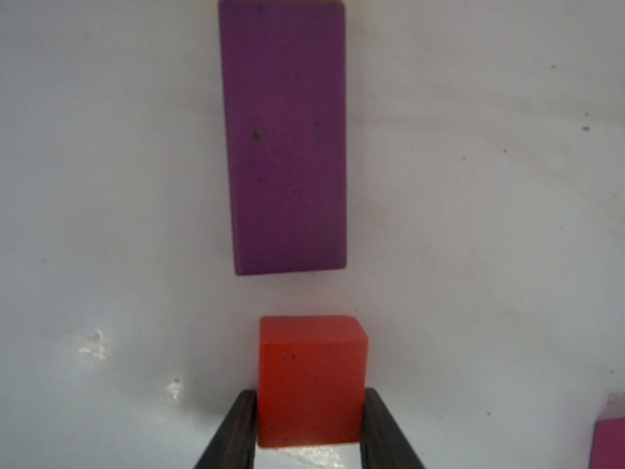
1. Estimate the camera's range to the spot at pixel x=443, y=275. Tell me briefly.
Roughly 98 millimetres from the viewpoint.
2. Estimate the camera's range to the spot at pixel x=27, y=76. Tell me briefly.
I'd estimate 73 millimetres.
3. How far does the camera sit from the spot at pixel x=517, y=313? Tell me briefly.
Roughly 104 millimetres.
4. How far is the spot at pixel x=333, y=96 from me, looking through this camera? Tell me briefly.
Looks like 72 millimetres.
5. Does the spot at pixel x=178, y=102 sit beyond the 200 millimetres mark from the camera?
no
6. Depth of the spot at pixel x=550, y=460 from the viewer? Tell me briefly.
Around 117 millimetres.
